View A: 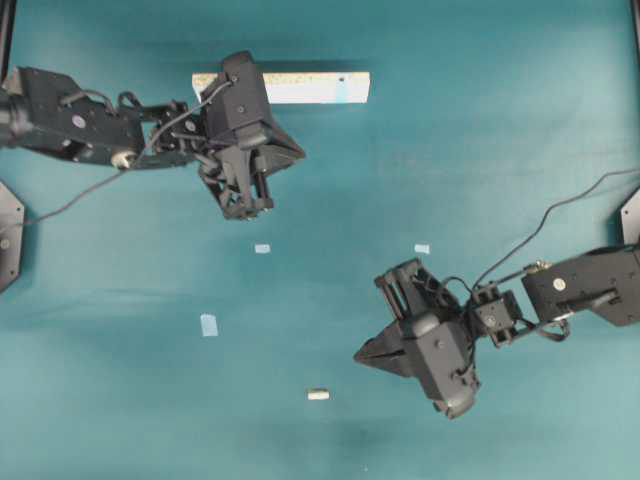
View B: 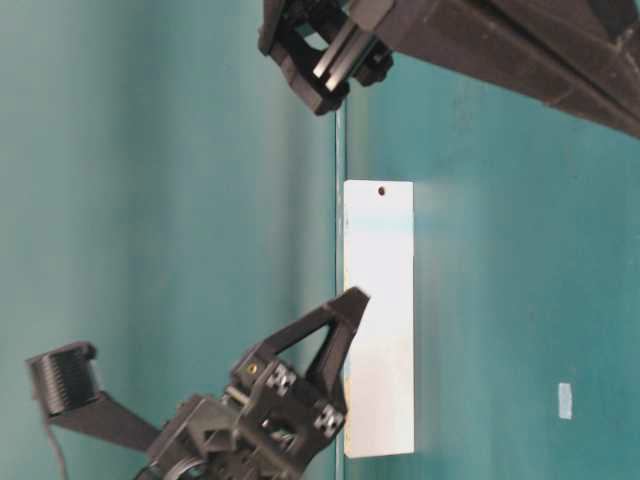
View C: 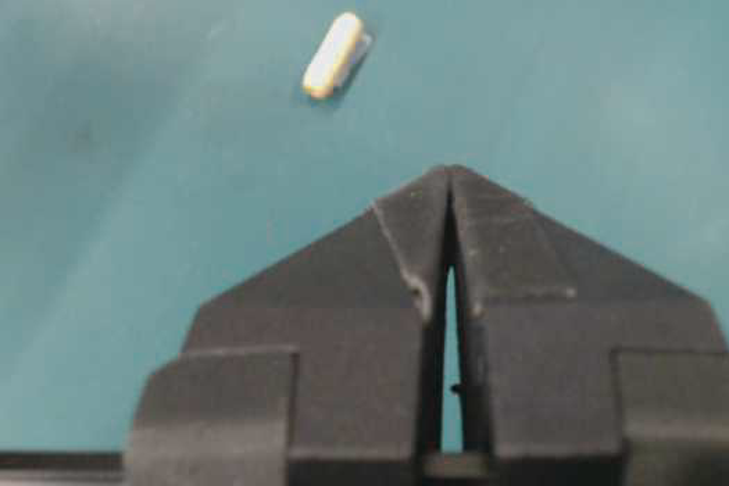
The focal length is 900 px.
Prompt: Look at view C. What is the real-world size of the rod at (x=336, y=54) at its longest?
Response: approx. 2.4 centimeters

